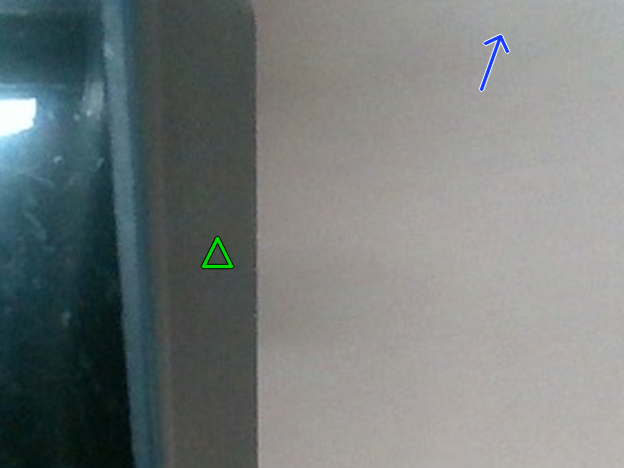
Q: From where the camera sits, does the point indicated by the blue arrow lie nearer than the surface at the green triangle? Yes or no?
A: No
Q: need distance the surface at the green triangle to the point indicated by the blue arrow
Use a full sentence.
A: Going straight from the surface at the green triangle to the point indicated by the blue arrow covers 18.4 cm.
